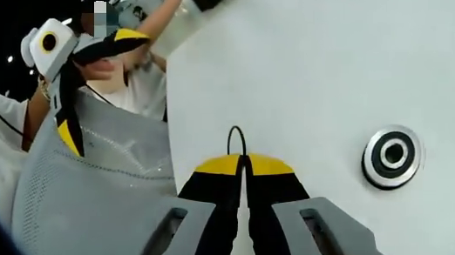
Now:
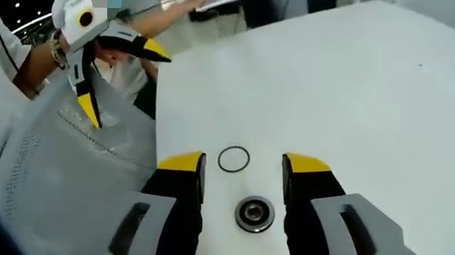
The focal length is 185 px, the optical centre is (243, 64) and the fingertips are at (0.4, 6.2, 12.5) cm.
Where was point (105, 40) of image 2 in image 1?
[80, 55]
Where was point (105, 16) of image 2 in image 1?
[70, 31]
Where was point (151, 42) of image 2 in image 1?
[123, 31]
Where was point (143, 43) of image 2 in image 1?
[113, 37]
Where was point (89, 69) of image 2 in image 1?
[74, 94]
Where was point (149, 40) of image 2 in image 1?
[120, 31]
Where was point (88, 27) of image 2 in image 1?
[55, 49]
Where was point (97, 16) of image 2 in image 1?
[60, 35]
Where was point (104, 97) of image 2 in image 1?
[98, 118]
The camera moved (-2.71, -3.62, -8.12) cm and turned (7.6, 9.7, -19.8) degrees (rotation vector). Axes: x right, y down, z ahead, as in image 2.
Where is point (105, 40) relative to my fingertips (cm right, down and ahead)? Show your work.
In image 1: (80, 55)
Lens distortion: too large to triangulate
Depth: about 22.4 cm
Right of the camera: about -21.2 cm
Down from the camera: about -3.7 cm
From the fingertips = (right, down, depth) - fingertips = (-21.2, -3.7, 22.4) - (0.4, 6.2, 12.5) = (-21.6, -9.9, 9.9) cm
Between the fingers? no
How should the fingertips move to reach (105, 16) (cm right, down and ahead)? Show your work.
In image 1: (70, 31)
Lens distortion: too large to triangulate
Depth: about 21.1 cm
Right of the camera: about -20.4 cm
Down from the camera: about -7.0 cm
From the fingertips = (right, down, depth) - fingertips = (-20.4, -7.0, 21.1) - (0.4, 6.2, 12.5) = (-20.8, -13.2, 8.6) cm
Between the fingers? no
